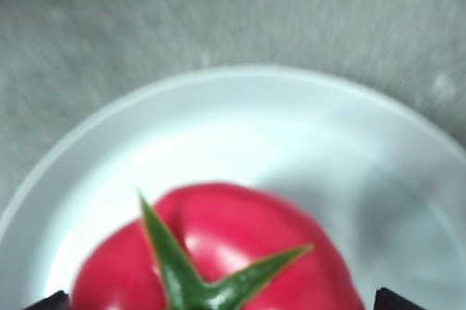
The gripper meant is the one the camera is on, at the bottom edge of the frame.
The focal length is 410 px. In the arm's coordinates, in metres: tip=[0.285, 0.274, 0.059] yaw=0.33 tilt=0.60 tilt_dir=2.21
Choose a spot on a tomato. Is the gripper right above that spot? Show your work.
Tomato: pixel (215, 305)
Where the gripper would land: (225, 302)
Offset right in the image: about 0.005 m (measured in the arm's xy plane; from this camera angle, the point appears left of the landing spot)
Offset up in the image: about 0.002 m
Image right, in the arm's axes = (cos(yaw), sin(yaw)) = (cos(0.33), sin(0.33)) = (0.946, 0.324)
Image up, in the arm's axes = (-sin(yaw), cos(yaw)) = (-0.324, 0.946)
Move = offset right * image right + offset up * image up = 0.005 * (0.946, 0.324) + 0.002 * (-0.324, 0.946) = (0.004, 0.004) m
Target = tip + move = (0.285, 0.274) + (0.004, 0.004) = (0.289, 0.278) m
Length of the move = sqrt(0.004^2 + 0.004^2) = 0.006 m
Lined up (within 0.02 m)? 0.006 < 0.02, so yes
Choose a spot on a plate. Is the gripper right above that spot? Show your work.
Plate: pixel (288, 121)
Where the gripper would land: (225, 302)
Offset right in the image: about 0.019 m
Offset up in the image: about 0.064 m
Image right, in the arm's axes = (cos(yaw), sin(yaw)) = (cos(0.33), sin(0.33)) = (0.946, 0.324)
Image up, in the arm's axes = (-sin(yaw), cos(yaw)) = (-0.324, 0.946)
Move = offset right * image right + offset up * image up = 0.019 * (0.946, 0.324) + 0.064 * (-0.324, 0.946) = (-0.003, 0.067) m
Target = tip + move = (0.285, 0.274) + (-0.003, 0.067) = (0.282, 0.341) m
Length of the move = sqrt((-0.003)^2 + 0.067^2) = 0.067 m
Lined up (within 0.02 m)? 0.067 >= 0.02, so no
